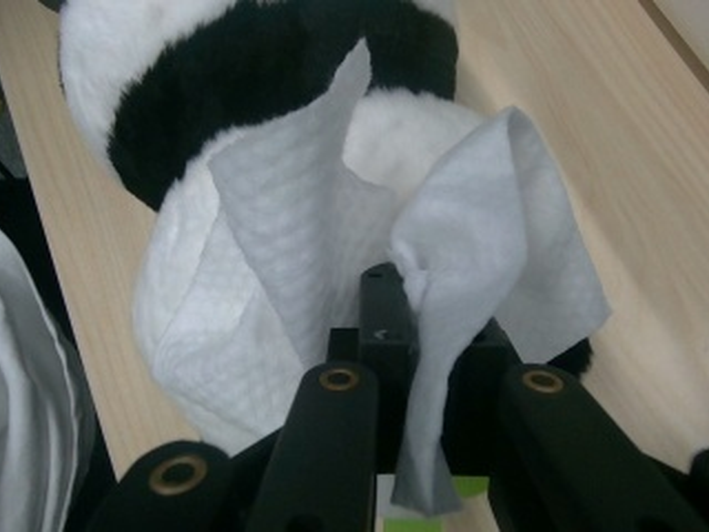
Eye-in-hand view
Check whether the white wipe located at x=282, y=256 lies at a greater depth than the plush located at x=114, y=67. Write 1 for yes and 0 for no.
Answer: 0
Please identify which of the spot at pixel x=550, y=506 and the spot at pixel x=187, y=129 is nearest the camera.
Answer: Looks like the spot at pixel x=550, y=506.
Estimate how far from the lens the spot at pixel x=162, y=107 is. Round it.
Answer: Depth: 14 centimeters.
Estimate the real-world distance between the spot at pixel x=676, y=69 and the white wipe located at x=282, y=256. Round it.
Answer: Straight line: 25 centimeters.
How far off is the spot at pixel x=676, y=69 from whoever took this picture? Round it.
Answer: Estimated at 24 centimeters.
From this vantage point, how far off is the spot at pixel x=683, y=329? Round it.
Answer: 20 centimeters.
